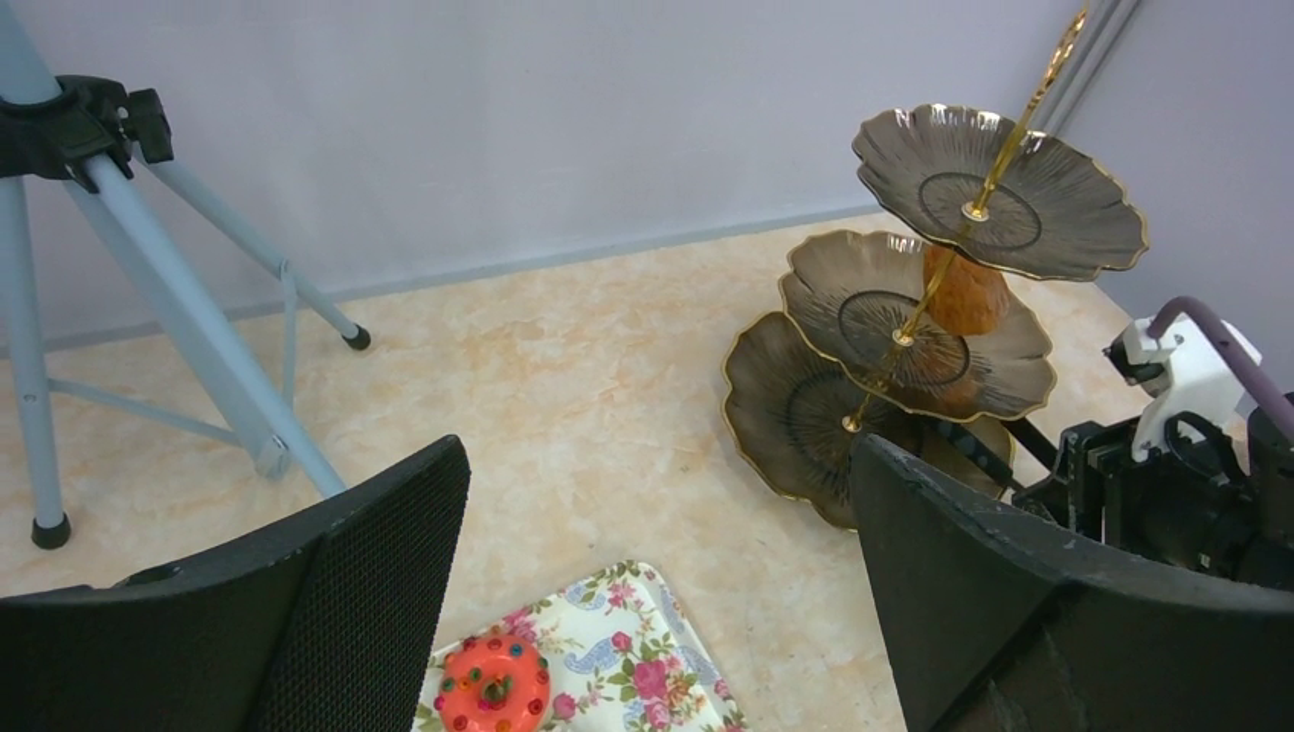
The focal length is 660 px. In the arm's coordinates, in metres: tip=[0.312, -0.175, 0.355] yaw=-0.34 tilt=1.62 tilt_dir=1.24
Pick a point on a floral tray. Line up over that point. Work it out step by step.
Floral tray: pixel (626, 641)
Where the gripper would land: below the image
Error right in the image ≈ 0.012 m
Error up in the image ≈ 0.081 m
Image right, in the arm's axes = (cos(yaw), sin(yaw)) = (cos(-0.34), sin(-0.34)) = (0.943, -0.333)
Image up, in the arm's axes = (-sin(yaw), cos(yaw)) = (0.333, 0.943)
Move = error right × image right + error up × image up = 0.012 × (0.943, -0.333) + 0.081 × (0.333, 0.943) = (0.038, 0.072) m
New position = tip + move = (0.312, -0.175) + (0.038, 0.072) = (0.350, -0.103) m
Length of the move = √(0.038² + 0.072²) = 0.081 m
Lined up already (within 0.02 m)? 0.081 ≥ 0.02, so no
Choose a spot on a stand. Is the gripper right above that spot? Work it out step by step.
Stand: pixel (992, 191)
Where the gripper would land: below the image
Error right in the image ≈ 0.220 m
Error up in the image ≈ 0.277 m
Image right, in the arm's axes = (cos(yaw), sin(yaw)) = (cos(-0.34), sin(-0.34)) = (0.943, -0.333)
Image up, in the arm's axes = (-sin(yaw), cos(yaw)) = (0.333, 0.943)
Move = error right × image right + error up × image up = 0.220 × (0.943, -0.333) + 0.277 × (0.333, 0.943) = (0.300, 0.188) m
New position = tip + move = (0.312, -0.175) + (0.300, 0.188) = (0.612, 0.013) m
Length of the move = √(0.300² + 0.188²) = 0.354 m
Lined up (within 0.02 m)? 0.354 ≥ 0.02, so no
